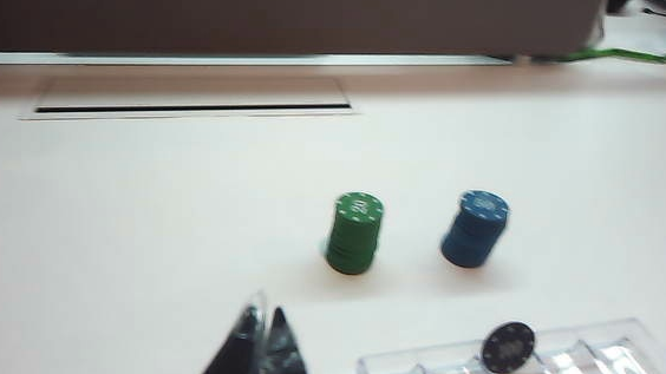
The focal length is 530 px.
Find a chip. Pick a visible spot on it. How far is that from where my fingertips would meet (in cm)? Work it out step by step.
Where the fingertips would meet: at (262, 329), depth: about 9.5 cm
Chip: at (508, 347), depth: about 34.5 cm
Ahead = object depth - fingertip depth = 34.5 - 9.5 = 25.0 cm
Right of the fingertips: about 13.3 cm
Down from the fingertips: about 11.1 cm
Distance = sqrt(ahead^2 + right^2 + down^2) = sqrt(25.0^2 + 13.3^2 + 11.1^2) = 30.4 cm
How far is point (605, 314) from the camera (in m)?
0.409
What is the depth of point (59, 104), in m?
0.627
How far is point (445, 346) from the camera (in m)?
0.339
